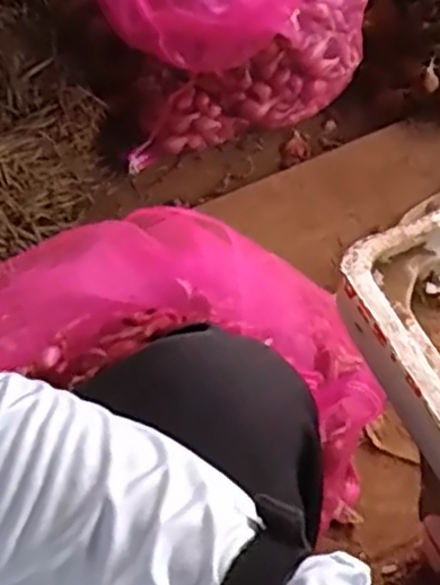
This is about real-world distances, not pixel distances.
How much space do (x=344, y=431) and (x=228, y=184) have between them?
0.446 metres

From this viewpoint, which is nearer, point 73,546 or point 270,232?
point 73,546

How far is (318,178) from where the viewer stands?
40.63 inches

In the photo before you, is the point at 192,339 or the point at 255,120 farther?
the point at 255,120

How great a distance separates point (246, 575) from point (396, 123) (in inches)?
35.17

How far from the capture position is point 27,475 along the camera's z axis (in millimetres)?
300

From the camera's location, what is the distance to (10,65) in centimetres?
99.5

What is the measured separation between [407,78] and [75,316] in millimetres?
610

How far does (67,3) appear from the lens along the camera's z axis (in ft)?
3.714

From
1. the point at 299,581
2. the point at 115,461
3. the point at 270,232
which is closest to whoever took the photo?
the point at 299,581

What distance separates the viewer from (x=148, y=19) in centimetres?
91.5

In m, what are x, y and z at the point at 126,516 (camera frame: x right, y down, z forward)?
(-0.033, 0.080, 0.286)

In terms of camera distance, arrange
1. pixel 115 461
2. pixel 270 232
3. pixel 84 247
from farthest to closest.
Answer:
pixel 270 232 → pixel 84 247 → pixel 115 461

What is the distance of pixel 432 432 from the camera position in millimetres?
377

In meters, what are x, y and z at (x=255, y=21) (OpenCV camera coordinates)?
(0.043, -0.336, 0.903)

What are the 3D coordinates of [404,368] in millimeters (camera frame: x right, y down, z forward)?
(96, 39, 393)

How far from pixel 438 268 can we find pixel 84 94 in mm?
753

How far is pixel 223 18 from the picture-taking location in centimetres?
89.5

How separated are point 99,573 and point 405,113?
92.0 cm

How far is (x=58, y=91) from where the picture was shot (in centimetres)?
103.4

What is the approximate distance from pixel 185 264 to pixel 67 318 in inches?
5.23

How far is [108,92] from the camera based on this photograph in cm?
119.0

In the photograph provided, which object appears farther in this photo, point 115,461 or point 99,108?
point 99,108
